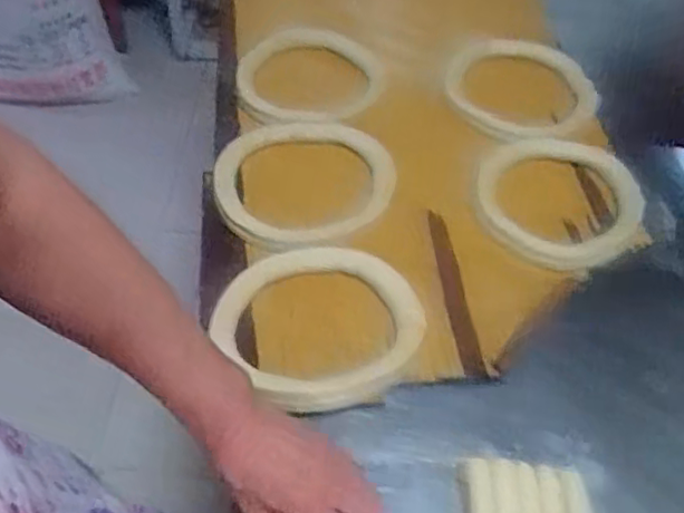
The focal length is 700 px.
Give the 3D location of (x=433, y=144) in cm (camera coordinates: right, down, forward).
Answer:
(11.4, -14.0, 86.6)

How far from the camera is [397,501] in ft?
1.73

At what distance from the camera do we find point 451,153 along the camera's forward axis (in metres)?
0.86

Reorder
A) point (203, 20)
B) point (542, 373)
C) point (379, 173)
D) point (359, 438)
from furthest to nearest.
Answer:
1. point (203, 20)
2. point (379, 173)
3. point (542, 373)
4. point (359, 438)

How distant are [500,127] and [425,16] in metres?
0.23

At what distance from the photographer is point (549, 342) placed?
0.64 metres

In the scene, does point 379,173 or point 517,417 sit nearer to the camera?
point 517,417

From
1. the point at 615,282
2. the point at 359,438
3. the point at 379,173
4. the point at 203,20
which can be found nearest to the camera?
the point at 359,438

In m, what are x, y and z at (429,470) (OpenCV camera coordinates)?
(0.068, 0.166, 0.547)

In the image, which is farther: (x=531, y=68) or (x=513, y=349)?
(x=531, y=68)

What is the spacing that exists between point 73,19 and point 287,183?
141.3cm

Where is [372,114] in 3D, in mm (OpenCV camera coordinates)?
(38, -181, 883)

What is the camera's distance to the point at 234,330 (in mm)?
649

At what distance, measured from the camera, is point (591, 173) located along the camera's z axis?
780 millimetres

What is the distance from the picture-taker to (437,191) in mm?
889

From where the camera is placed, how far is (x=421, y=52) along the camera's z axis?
993 mm

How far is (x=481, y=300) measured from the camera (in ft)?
2.16

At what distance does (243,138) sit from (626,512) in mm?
532

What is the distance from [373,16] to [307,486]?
2.608ft

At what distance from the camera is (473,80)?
990mm

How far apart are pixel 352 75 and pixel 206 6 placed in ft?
4.29

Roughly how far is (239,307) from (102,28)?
5.304 ft
